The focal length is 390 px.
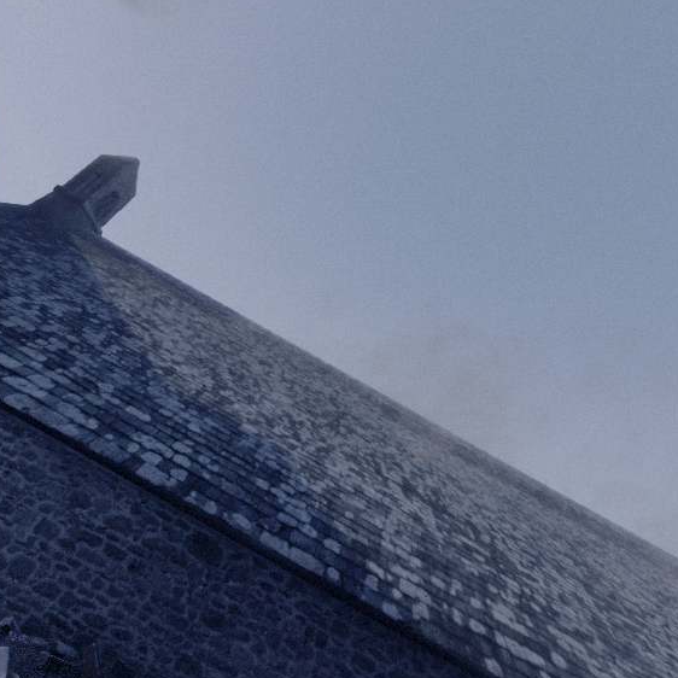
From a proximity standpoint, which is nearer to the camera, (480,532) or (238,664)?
(238,664)

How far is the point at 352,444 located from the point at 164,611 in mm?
5979

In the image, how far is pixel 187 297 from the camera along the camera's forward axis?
1452 cm

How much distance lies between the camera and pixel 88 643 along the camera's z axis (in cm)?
584

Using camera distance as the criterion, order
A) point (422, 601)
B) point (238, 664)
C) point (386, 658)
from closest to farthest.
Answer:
point (238, 664), point (386, 658), point (422, 601)

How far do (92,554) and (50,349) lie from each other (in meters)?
4.50

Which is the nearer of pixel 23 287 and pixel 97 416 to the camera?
pixel 97 416

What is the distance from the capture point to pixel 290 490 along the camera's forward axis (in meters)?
8.15

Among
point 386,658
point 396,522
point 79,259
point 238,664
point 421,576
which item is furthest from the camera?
point 79,259

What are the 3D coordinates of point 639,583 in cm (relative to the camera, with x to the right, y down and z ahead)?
(957, 779, 1244)

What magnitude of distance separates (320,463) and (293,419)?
1.64 m

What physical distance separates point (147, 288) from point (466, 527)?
12.4 m

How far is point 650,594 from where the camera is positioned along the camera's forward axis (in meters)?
12.1

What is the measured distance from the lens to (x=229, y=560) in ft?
21.8

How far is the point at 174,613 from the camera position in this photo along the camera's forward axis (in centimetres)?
620

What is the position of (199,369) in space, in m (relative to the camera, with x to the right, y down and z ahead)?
(-3.79, 0.85, 10.46)

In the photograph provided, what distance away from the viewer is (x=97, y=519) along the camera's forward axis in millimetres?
6463

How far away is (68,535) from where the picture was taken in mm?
6295

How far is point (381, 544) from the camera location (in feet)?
26.5

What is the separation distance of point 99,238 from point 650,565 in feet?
79.1

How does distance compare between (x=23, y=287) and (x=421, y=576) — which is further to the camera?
(x=23, y=287)

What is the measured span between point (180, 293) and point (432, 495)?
438 inches

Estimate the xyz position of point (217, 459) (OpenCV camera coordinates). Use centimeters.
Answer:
(-250, 248, 793)
